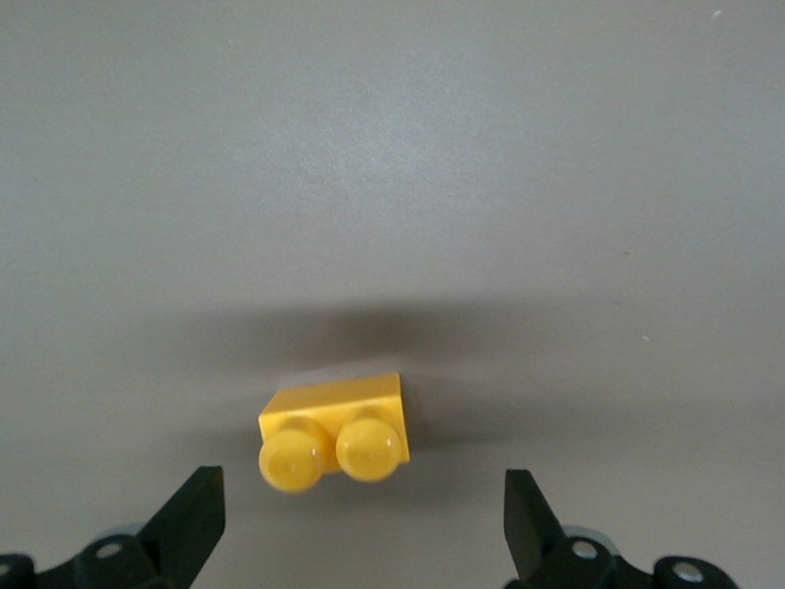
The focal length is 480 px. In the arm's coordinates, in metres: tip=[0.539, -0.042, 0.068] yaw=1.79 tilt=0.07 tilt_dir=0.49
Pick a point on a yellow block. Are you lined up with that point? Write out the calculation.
Yellow block: pixel (334, 435)
Spot straight below the gripper: (369, 440)
Error right in the image ≈ -0.016 m
Error up in the image ≈ -0.004 m
Image right, in the arm's axes = (cos(yaw), sin(yaw)) = (cos(1.79), sin(1.79)) = (-0.217, 0.976)
Image up, in the arm's axes = (-sin(yaw), cos(yaw)) = (-0.976, -0.217)
Move = error right × image right + error up × image up = -0.016 × (-0.217, 0.976) + (-0.004) × (-0.976, -0.217) = (0.007, -0.015) m
New position = tip + move = (0.539, -0.042) + (0.007, -0.015) = (0.546, -0.057) m
Length of the move = √(0.007² + (-0.015)²) = 0.017 m
Lined up (within 0.02 m)? 0.017 < 0.02, so yes
